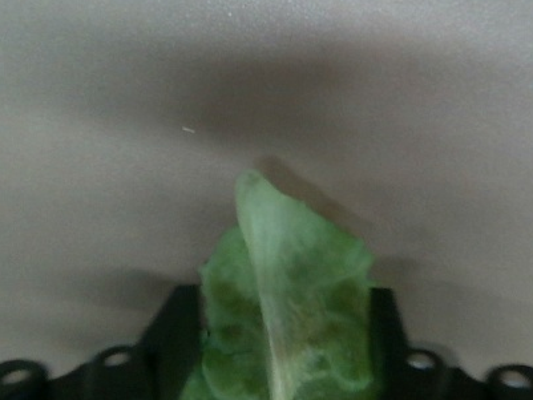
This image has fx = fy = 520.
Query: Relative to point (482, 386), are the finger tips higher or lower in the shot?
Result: Higher
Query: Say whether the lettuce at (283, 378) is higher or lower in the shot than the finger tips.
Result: Lower
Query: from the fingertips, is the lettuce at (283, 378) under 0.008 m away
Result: No
